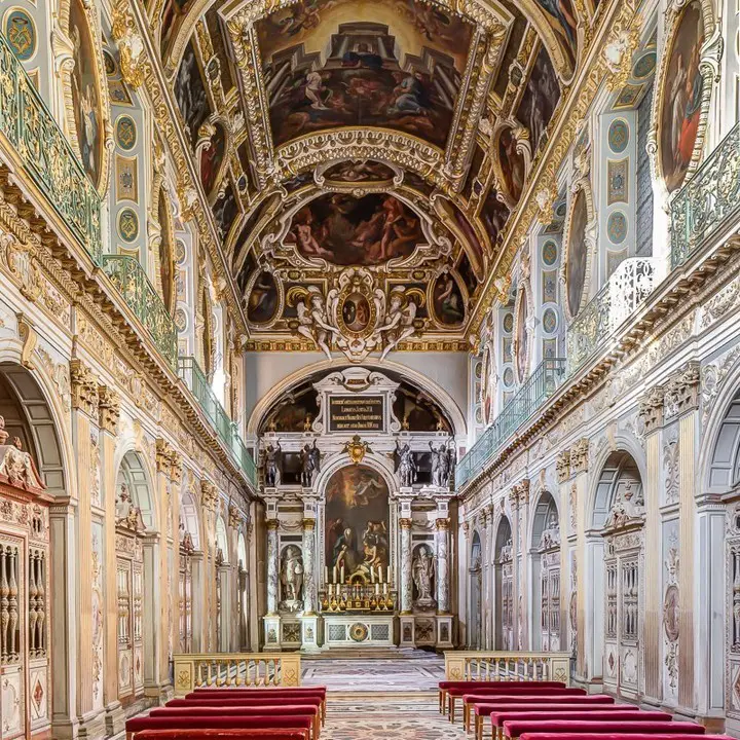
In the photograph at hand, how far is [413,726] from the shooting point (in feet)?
50.9

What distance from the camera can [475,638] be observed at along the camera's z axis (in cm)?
3272

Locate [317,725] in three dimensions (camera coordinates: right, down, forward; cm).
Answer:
(-59, 395, 1230)

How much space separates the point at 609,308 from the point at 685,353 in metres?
3.37

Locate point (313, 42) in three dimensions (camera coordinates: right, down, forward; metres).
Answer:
(-1.15, -6.71, 22.67)

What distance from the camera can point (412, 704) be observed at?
1852cm

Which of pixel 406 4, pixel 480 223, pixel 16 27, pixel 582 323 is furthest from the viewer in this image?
pixel 480 223

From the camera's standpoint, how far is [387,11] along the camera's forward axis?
864 inches

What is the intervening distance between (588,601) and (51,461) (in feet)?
31.9

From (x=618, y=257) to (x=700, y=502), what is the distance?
5.73m

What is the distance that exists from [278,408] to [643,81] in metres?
21.7

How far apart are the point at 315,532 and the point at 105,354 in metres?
21.7

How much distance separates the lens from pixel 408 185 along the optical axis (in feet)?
98.1

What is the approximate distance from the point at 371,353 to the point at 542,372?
13499 millimetres

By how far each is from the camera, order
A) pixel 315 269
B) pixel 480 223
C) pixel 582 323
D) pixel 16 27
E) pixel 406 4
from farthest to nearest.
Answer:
pixel 315 269 > pixel 480 223 > pixel 406 4 > pixel 582 323 > pixel 16 27

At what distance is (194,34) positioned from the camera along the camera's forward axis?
1875 cm

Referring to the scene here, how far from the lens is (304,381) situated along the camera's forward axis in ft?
117

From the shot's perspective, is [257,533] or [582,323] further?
[257,533]

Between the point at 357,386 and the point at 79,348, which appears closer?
the point at 79,348

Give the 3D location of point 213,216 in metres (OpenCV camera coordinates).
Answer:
(-3.43, -3.36, 24.22)

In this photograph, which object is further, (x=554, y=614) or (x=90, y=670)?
(x=554, y=614)

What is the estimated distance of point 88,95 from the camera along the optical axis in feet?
46.3

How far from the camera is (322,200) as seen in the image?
3200 centimetres
